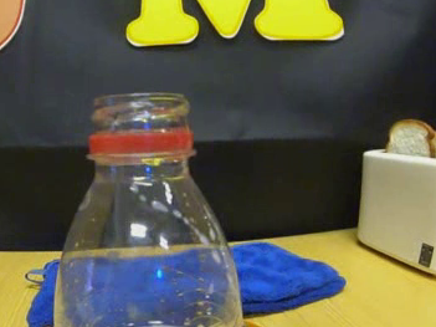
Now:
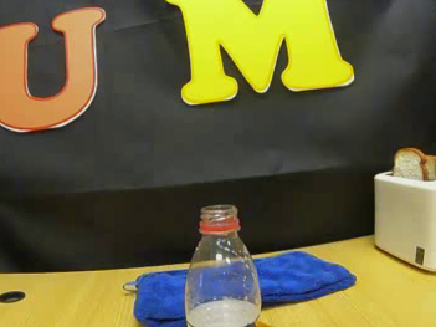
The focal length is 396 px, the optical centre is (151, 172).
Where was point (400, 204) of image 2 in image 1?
[399, 188]
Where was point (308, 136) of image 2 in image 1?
[283, 96]
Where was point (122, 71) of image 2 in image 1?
[56, 3]
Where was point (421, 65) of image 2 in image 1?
[422, 30]
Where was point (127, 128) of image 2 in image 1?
[53, 71]
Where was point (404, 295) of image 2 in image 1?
[407, 304]
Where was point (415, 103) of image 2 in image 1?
[411, 74]
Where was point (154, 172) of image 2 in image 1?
[80, 128]
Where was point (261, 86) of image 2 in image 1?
[228, 30]
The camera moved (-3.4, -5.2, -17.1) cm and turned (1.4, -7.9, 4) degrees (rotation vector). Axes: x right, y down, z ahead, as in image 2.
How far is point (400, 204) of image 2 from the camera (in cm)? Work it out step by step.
Match in image 1: (399, 188)
Lens distortion: too large to triangulate
Depth: about 55.9 cm
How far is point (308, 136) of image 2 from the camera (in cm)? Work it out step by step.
Match in image 1: (283, 96)
Lens distortion: too large to triangulate
Depth: about 67.7 cm
